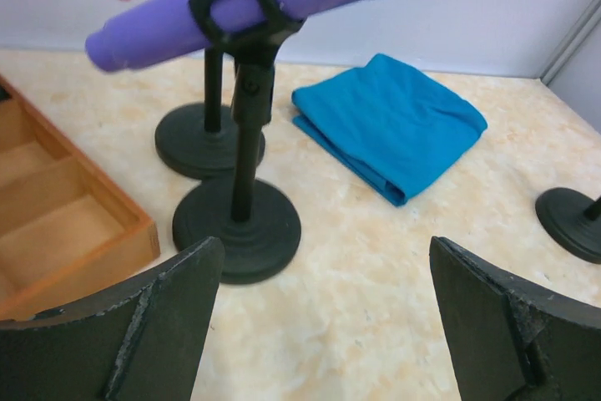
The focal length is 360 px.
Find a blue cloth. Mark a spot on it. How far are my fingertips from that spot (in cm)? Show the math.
Where the fingertips would meet: pixel (325, 247), depth ~ 14.9 cm
Blue cloth: pixel (391, 123), depth ~ 47.2 cm
Ahead = object depth - fingertip depth = 47.2 - 14.9 = 32.3 cm
Right of the fingertips ~ 8.7 cm
Down from the fingertips ~ -12.0 cm
Straight-line distance = sqrt(ahead**2 + right**2 + down**2) = sqrt(32.3**2 + 8.7**2 + (-12.0)**2) = 35.5 cm
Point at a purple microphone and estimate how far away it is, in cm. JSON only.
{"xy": [154, 33], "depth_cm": 18.9}
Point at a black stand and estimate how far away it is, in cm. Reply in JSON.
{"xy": [578, 223], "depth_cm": 43.8}
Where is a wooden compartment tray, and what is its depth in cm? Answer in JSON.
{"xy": [63, 236], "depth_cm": 28.0}
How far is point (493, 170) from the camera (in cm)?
49.9
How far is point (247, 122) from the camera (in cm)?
22.7
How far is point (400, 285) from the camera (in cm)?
33.6
